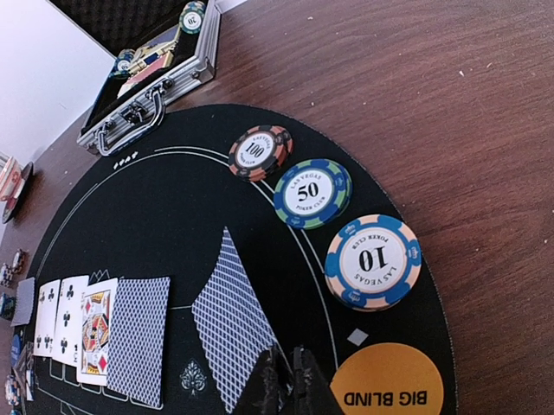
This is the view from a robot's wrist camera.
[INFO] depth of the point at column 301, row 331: 129 mm
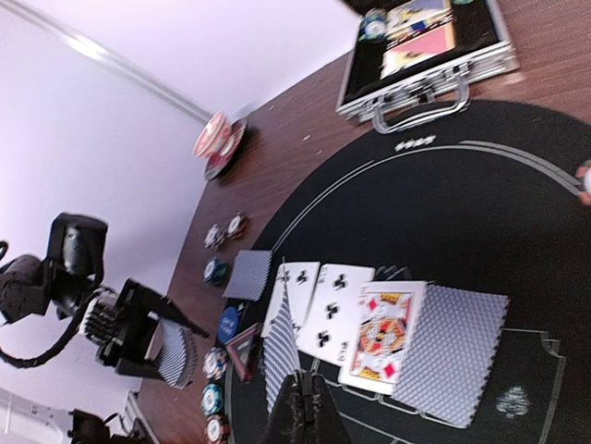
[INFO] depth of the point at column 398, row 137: 298 mm
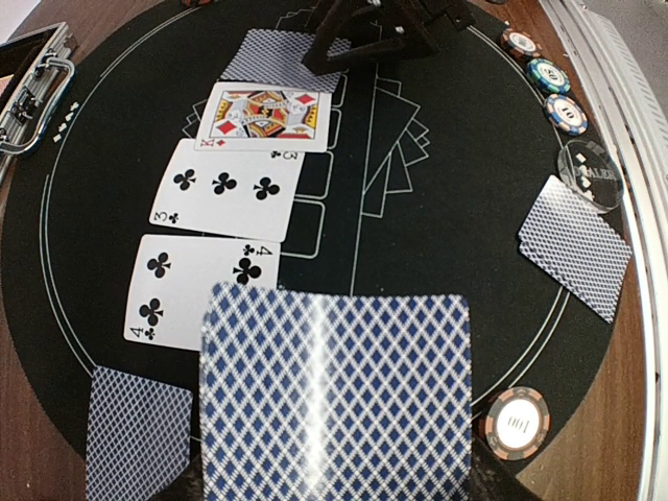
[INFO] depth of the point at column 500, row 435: 151 mm
